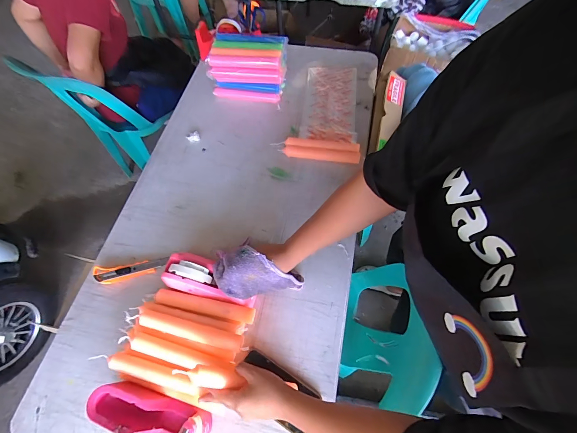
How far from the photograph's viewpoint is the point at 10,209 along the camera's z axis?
5.597 ft

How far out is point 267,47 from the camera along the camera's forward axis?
30.68 inches

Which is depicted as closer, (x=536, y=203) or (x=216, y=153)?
(x=536, y=203)

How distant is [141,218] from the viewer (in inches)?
28.56

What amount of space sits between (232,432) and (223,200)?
1.590 feet

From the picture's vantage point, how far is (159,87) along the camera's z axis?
1.160 metres

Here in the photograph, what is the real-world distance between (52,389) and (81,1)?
4.058ft

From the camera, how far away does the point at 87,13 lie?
1.085 metres

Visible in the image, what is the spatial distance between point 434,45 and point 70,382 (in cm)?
178.3

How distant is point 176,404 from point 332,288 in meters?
0.359

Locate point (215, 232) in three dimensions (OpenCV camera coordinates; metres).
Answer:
(-0.175, 0.039, 0.699)

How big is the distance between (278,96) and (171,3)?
1236 millimetres

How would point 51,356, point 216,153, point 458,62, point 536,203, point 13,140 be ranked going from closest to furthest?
point 536,203 < point 458,62 < point 51,356 < point 216,153 < point 13,140

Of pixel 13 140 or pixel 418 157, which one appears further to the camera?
pixel 13 140

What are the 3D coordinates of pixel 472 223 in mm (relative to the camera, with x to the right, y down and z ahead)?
(161, 6, 255)

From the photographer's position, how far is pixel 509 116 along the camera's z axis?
209 mm

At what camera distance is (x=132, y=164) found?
159.6 cm

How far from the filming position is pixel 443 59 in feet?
4.336

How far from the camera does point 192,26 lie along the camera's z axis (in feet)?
5.950

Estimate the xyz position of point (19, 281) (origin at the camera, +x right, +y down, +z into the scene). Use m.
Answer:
(-1.049, 0.252, 1.131)

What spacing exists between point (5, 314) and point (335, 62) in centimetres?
153.2

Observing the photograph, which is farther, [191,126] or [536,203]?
[191,126]

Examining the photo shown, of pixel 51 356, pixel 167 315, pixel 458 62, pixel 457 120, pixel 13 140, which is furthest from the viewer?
pixel 13 140
